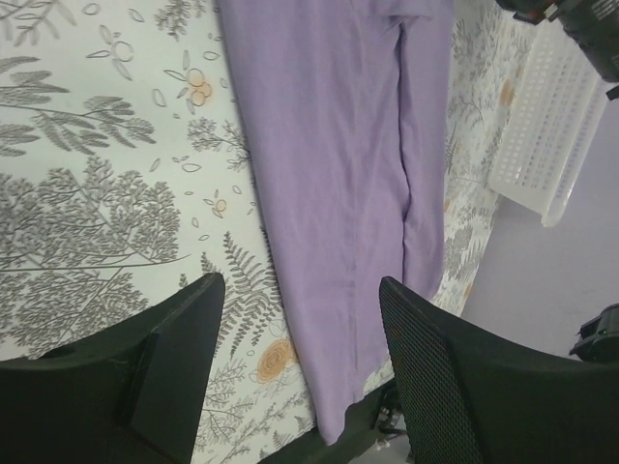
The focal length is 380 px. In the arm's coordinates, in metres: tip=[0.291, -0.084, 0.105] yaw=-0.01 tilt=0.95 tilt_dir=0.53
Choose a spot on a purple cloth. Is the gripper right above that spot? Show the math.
Purple cloth: at (342, 79)
Spot straight below the gripper: (169, 221)
Error right in the image ≈ 0.144 m
Error up in the image ≈ 0.064 m
Image right, in the arm's axes = (cos(yaw), sin(yaw)) = (cos(-0.01), sin(-0.01)) = (1.000, -0.010)
Image up, in the arm's axes = (-sin(yaw), cos(yaw)) = (0.010, 1.000)
Move = error right × image right + error up × image up = 0.144 × (1.000, -0.010) + 0.064 × (0.010, 1.000) = (0.145, 0.063) m
Goal = tip + move = (0.291, -0.084) + (0.145, 0.063) = (0.436, -0.021) m
Length of the move = √(0.145² + 0.063²) = 0.158 m
Lined up (within 0.02 m)? 0.158 ≥ 0.02, so no
